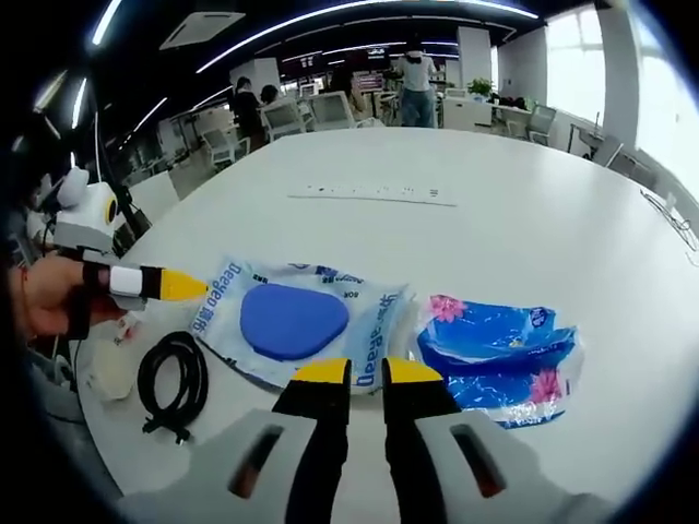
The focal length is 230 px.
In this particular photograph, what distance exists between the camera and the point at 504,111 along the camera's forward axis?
2230 millimetres

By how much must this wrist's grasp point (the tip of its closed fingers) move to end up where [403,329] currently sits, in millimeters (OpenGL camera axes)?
(24, -8, -60)

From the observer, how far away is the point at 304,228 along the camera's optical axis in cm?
31.9

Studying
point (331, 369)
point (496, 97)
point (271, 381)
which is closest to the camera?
point (331, 369)

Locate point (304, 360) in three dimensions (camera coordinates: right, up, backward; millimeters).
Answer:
(-47, -86, -168)

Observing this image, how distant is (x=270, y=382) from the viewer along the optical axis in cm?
14.7

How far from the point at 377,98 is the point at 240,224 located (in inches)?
99.93

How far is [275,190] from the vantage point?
446 mm

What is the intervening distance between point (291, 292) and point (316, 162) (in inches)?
17.02

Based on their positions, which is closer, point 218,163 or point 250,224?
point 250,224

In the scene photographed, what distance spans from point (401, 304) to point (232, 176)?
677 millimetres

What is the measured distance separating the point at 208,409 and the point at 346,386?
162 mm

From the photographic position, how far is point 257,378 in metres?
0.16

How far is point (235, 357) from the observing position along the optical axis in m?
0.17

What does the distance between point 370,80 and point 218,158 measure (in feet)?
7.66

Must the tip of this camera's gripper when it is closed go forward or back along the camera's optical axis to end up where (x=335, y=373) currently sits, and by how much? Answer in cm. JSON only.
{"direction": "back", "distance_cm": 3.7}

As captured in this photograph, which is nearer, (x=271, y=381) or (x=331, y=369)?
(x=331, y=369)

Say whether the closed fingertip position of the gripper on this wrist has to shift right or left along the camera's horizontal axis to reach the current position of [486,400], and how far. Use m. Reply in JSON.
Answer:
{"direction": "right", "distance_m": 0.078}

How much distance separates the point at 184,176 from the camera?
3.58 metres

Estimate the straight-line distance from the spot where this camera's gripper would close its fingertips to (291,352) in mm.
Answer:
84

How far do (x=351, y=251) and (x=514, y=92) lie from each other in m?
5.82

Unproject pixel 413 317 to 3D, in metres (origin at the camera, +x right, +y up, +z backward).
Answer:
(0.046, -0.055, -0.195)

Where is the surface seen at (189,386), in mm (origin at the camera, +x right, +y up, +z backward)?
(-159, -122, -140)

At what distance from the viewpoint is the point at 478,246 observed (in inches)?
9.89

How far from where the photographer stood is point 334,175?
1.510 feet

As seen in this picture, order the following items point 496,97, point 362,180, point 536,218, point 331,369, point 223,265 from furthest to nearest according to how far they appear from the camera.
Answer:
1. point 496,97
2. point 362,180
3. point 536,218
4. point 223,265
5. point 331,369
